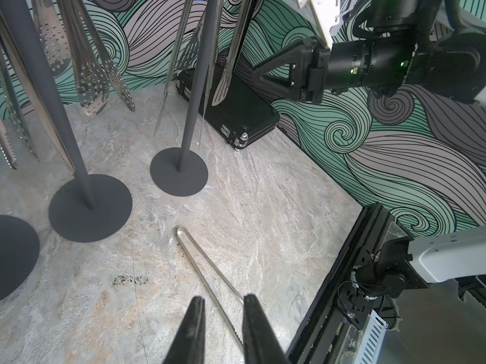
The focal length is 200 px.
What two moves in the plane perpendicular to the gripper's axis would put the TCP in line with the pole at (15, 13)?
Left by 15.7 cm / up by 12.8 cm
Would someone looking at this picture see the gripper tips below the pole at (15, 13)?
Yes
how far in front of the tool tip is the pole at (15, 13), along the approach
Around 13.1 cm
